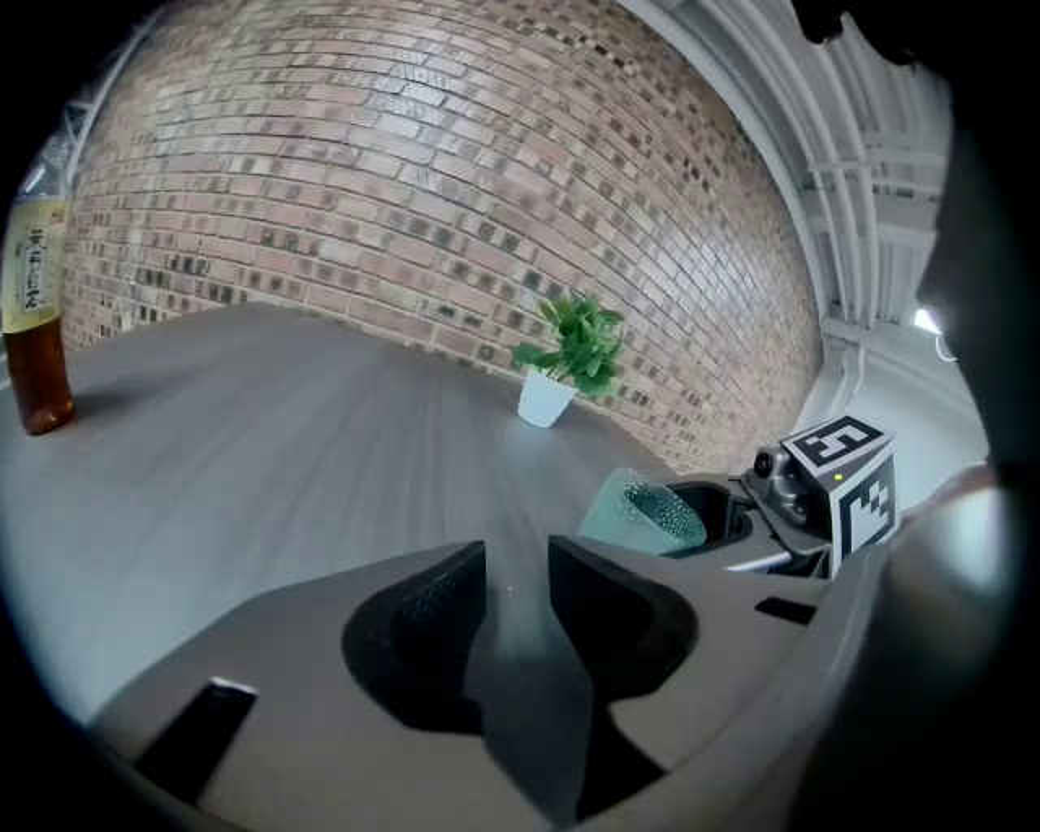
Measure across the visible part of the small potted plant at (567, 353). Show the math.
True span ≈ 20.1 cm
Edges: (567, 298), (567, 405)
Apparent span = 405 − 298 = 107 px
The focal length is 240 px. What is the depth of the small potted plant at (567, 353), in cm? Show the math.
Distance from the camera = focal length × true span / apparent span = 240 × 20.1 / 107 = 45.1 cm
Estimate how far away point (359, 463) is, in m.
0.20
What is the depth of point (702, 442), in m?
1.26
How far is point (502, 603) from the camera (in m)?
0.14
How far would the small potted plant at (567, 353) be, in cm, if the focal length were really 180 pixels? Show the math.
Distance from the camera = focal length × true span / apparent span = 180 × 20.1 / 107 = 33.8 cm
